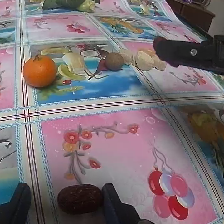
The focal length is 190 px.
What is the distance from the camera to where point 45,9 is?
0.400 metres

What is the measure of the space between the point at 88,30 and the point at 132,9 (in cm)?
26.1

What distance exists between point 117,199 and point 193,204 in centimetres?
8.1

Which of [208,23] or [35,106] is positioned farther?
[208,23]

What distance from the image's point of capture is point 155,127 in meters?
0.184

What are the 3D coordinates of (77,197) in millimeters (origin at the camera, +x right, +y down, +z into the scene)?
(-20, 52, 109)

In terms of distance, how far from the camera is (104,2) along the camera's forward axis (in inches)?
19.15

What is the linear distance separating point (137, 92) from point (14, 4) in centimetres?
41.5

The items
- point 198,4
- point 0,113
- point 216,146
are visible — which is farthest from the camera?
point 198,4

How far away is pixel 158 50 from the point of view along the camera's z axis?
0.156m

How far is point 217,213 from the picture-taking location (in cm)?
13.2

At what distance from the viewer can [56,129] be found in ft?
0.513

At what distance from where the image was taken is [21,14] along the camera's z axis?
0.365 metres

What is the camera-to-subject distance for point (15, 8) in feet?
1.283

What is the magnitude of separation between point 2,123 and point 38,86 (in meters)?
0.054

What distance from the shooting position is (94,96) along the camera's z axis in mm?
197

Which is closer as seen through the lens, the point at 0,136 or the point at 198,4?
the point at 0,136

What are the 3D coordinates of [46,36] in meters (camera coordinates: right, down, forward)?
(-0.099, -0.125, 0.282)

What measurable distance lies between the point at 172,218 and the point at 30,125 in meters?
0.138

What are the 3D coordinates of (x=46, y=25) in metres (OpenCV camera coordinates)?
(-0.110, -0.163, 0.318)

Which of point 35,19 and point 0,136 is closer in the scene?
point 0,136

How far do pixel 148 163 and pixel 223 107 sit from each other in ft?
0.568

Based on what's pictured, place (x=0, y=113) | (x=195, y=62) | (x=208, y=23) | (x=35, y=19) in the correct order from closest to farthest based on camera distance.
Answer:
1. (x=195, y=62)
2. (x=0, y=113)
3. (x=35, y=19)
4. (x=208, y=23)
